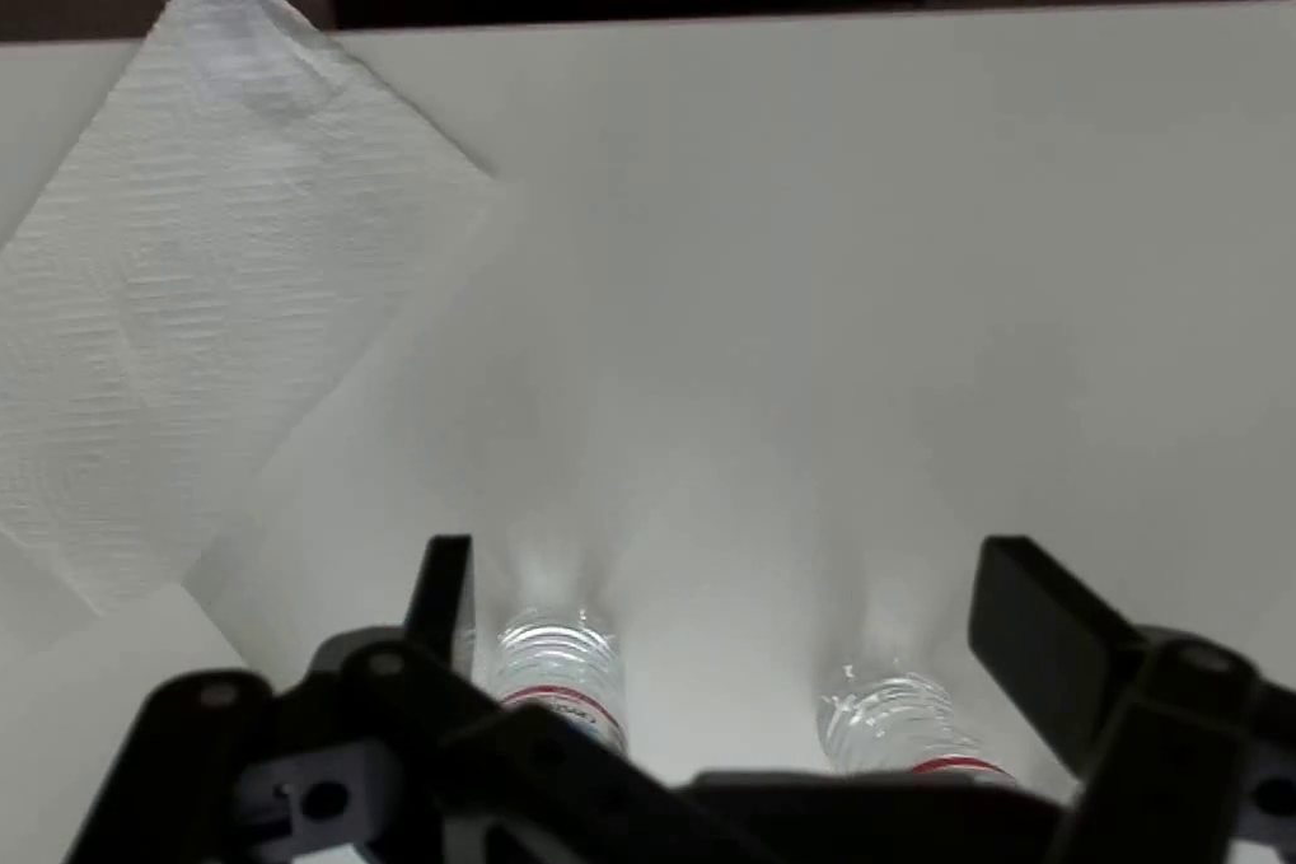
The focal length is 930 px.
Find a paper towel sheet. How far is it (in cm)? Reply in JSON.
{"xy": [256, 208], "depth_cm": 41.4}
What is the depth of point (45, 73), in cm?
40.6
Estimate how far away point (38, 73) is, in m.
0.406
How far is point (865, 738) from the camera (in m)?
0.415
